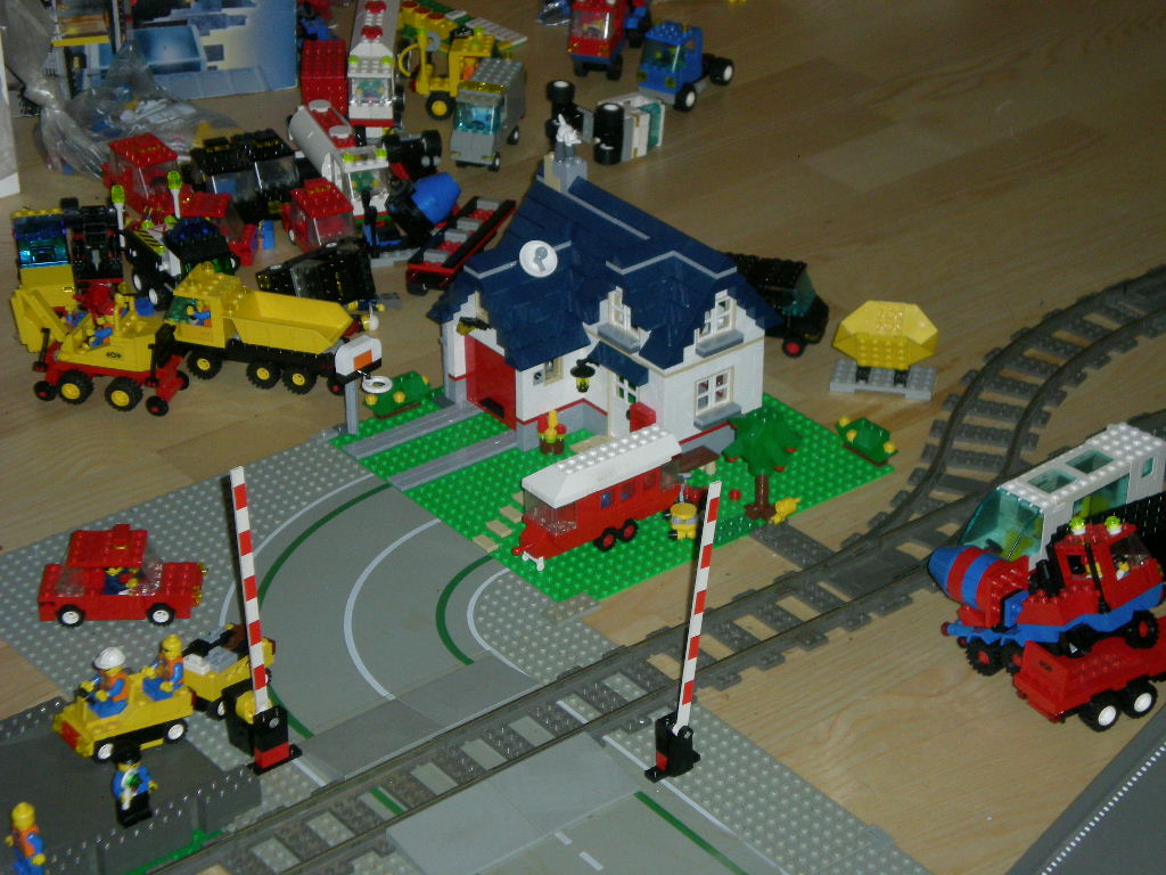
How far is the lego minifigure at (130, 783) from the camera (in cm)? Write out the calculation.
Endpoints: (126, 750), (140, 822)
Real size ≈ 3.8 cm
Size in pixels = √((140 − 126)² + (822 − 750)²) = 73 px
Focal length ≈ 2930 px
Distance from the camera = focal length × real size / size in pixels = 2930 × 3.8 / 73 = 152.5 cm
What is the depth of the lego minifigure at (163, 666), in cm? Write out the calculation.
Endpoints: (166, 637), (167, 699)
Real size ≈ 3.3 cm
Size in pixels = √((167 − 166)² + (699 − 637)²) = 62 px
Distance from the camera = focal length × real size / size in pixels = 2930 × 3.3 / 62 = 156.0 cm
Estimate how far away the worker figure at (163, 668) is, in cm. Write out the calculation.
Endpoints: (163, 639), (164, 700)
Real size ≈ 3.2 cm
Size in pixels = √((164 − 163)² + (700 − 639)²) = 61 px
Distance from the camera = focal length × real size / size in pixels = 2930 × 3.2 / 61 = 153.7 cm
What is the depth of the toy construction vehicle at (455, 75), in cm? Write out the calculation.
Endpoints: (486, 34), (430, 118)
Real size ≈ 7.8 cm
Size in pixels = √((486 − 430)² + (118 − 34)²) = 101 px
Distance from the camera = focal length × real size / size in pixels = 2930 × 7.8 / 101 = 226.3 cm
